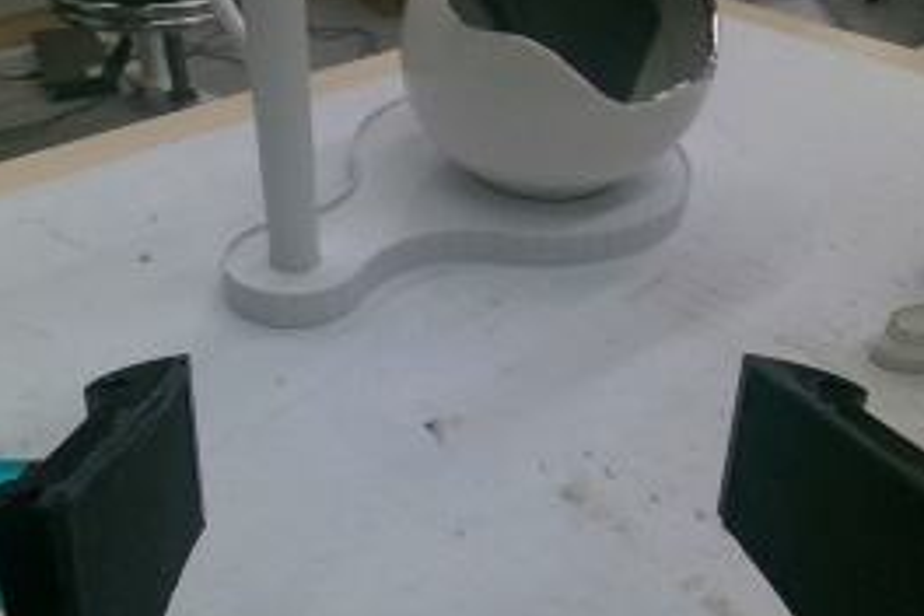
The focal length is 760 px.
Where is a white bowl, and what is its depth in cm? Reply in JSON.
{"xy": [547, 141], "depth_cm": 30.1}
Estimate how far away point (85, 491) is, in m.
0.07
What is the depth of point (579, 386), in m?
0.27
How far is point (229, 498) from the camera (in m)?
0.23
